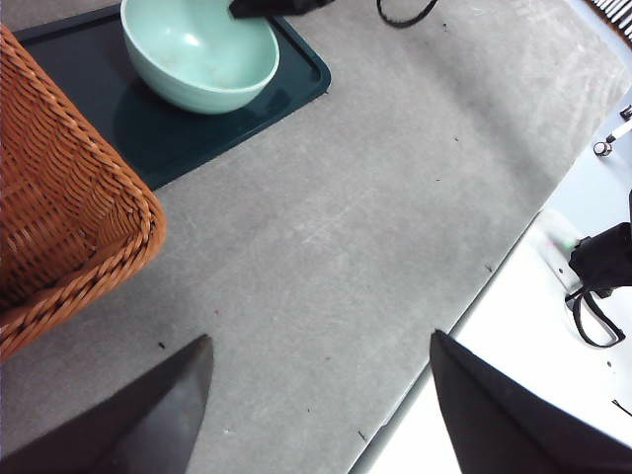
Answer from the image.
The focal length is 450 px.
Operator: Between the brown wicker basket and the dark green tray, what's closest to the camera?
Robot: the brown wicker basket
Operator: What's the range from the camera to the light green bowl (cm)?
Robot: 40.7 cm or so.
